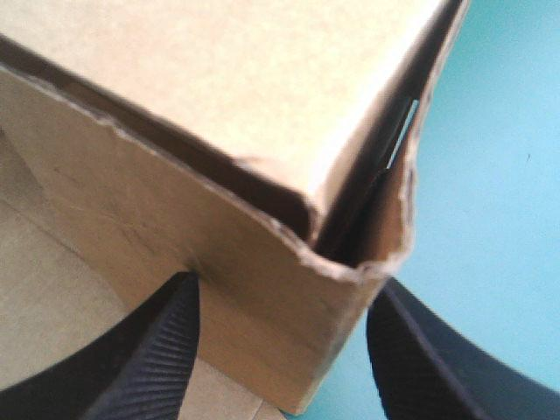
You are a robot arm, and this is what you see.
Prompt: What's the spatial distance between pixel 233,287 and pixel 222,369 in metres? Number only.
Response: 0.120

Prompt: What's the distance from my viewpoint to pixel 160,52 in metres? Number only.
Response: 0.094

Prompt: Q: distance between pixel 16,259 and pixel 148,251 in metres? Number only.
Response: 0.165

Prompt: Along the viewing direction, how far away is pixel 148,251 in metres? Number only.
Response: 0.140

